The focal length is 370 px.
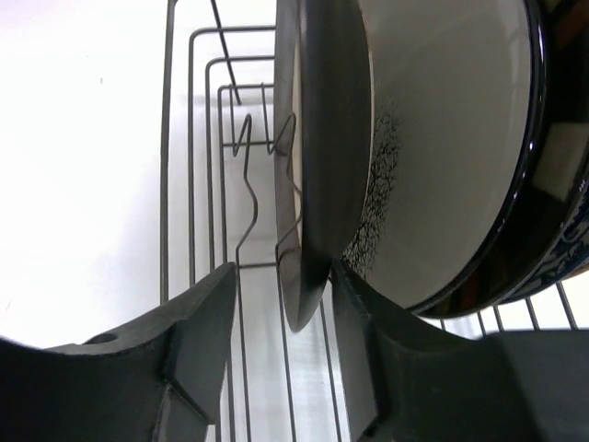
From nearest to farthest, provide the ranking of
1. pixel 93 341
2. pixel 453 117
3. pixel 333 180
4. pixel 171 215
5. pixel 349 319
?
pixel 93 341 → pixel 349 319 → pixel 333 180 → pixel 453 117 → pixel 171 215

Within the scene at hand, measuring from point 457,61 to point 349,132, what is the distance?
0.248 feet

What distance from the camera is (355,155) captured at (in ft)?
0.444

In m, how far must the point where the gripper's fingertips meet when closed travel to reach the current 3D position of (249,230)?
0.165

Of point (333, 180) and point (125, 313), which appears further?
point (125, 313)

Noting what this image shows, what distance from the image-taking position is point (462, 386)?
4.4cm

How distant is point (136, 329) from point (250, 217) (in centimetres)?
23.8

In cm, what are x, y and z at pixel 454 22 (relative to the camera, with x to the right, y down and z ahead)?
(7.2, -9.2, 16.5)

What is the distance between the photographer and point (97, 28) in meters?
0.380

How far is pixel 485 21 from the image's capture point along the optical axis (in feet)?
0.489

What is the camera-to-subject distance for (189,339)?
0.084m

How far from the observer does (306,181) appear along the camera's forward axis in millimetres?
122

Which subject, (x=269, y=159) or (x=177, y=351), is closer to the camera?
(x=177, y=351)

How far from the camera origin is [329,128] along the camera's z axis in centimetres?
12.2

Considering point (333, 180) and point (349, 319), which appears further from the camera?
point (333, 180)

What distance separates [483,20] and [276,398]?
0.259 m

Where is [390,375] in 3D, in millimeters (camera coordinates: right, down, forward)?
(17, 27, 63)

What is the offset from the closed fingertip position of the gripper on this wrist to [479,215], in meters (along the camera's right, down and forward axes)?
(0.083, -0.023, 0.005)

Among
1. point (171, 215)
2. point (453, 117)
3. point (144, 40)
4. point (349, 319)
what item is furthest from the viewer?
point (144, 40)

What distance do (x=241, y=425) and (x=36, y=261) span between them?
20.9 centimetres

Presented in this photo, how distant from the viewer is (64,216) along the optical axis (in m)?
0.307

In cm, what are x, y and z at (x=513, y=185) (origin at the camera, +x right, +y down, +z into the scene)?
(8.4, -1.5, 14.0)

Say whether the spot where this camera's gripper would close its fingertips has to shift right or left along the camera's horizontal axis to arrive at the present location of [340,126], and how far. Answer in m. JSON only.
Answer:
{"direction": "right", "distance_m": 0.021}

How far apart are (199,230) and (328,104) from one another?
0.715 feet

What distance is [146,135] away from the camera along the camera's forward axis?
0.339m

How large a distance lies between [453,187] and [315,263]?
0.256ft

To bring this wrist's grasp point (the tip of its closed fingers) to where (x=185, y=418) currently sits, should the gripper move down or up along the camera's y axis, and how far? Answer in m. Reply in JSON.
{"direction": "down", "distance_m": 0.025}
